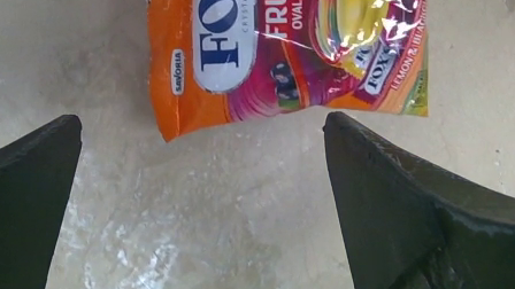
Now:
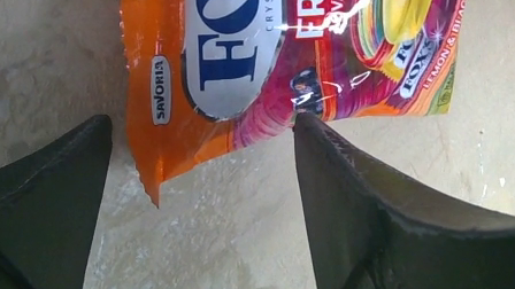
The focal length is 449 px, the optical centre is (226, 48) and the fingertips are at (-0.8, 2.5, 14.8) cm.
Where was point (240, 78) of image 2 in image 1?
[228, 64]
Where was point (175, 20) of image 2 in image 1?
[187, 25]
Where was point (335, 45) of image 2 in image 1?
[298, 45]
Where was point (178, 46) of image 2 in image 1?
[189, 42]
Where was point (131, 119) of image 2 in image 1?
[156, 89]
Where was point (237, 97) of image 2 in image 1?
[228, 78]
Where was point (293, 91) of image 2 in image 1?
[274, 79]
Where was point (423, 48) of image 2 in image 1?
[383, 54]
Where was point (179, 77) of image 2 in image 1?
[189, 62]
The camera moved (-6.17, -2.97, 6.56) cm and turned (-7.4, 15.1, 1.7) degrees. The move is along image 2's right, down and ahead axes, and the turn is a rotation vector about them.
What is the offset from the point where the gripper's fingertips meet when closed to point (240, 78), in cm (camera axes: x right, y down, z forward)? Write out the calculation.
In image 1: (228, 64)
Lens distortion: small
With the camera's turn undone = (228, 64) rotated by (7.4, -15.1, -1.7) degrees = (106, 7)
Disparity in x = 106 - 240 = -134 px
Pixels from centre = 106 - 226 = -120 px
Depth = (focal length * move right - pixels from centre * move ahead) / disparity = (449 * (-6.17) - (-120) * 6.56) / (-134) = (-2770.33 - (-787.2)) / (-134) = -1983.13 / (-134) = 14.8 cm
Right of the camera = (x - centre x) * depth / focal length = (240 - 226) * 14.8 / 449 = 0.5 cm
Down from the camera = (y - centre y) * depth / focal length = (78 - 48) * 14.8 / 449 = 1.0 cm
Offset = (right, down, depth) - fingertips = (0.5, 1.0, 14.8) - (-0.8, 2.5, 14.8) = (1.3, -1.5, 0.0) cm
If I closed now, would that point be between the fingertips? maybe
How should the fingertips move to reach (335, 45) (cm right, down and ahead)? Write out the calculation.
In image 1: (298, 45)
Lens distortion: small
With the camera's turn undone = (298, 45) rotated by (7.4, -15.1, -1.7) degrees = (178, -14)
Disparity in x = 178 - 335 = -157 px
Pixels from centre = 178 - 226 = -48 px
Depth = (focal length * move right - pixels from centre * move ahead) / disparity = (449 * (-6.17) - (-48) * 6.56) / (-157) = (-2770.33 - (-314.88)) / (-157) = -2455.45 / (-157) = 15.6 cm
Right of the camera = (x - centre x) * depth / focal length = (335 - 226) * 15.6 / 449 = 3.8 cm
Down from the camera = (y - centre y) * depth / focal length = (45 - 48) * 15.6 / 449 = -0.1 cm
Offset = (right, down, depth) - fingertips = (3.8, -0.1, 15.6) - (-0.8, 2.5, 14.8) = (4.6, -2.6, 0.8) cm
If I closed now, would that point be between the fingertips? no
